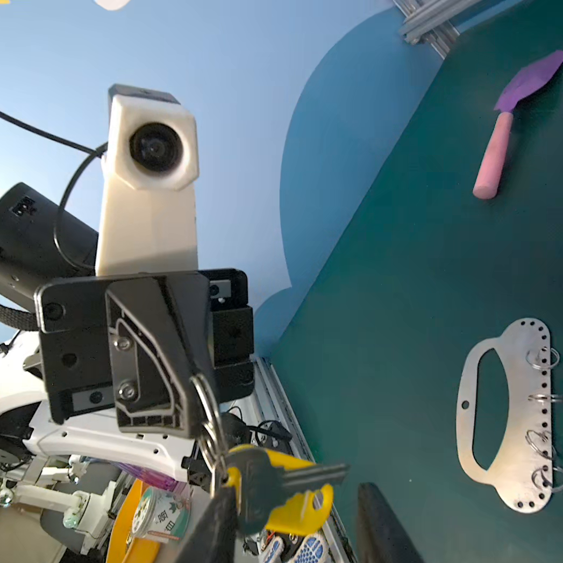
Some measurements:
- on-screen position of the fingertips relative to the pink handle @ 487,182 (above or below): below
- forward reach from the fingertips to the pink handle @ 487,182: 37.0 centimetres
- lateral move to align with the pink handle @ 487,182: 23.3 centimetres right
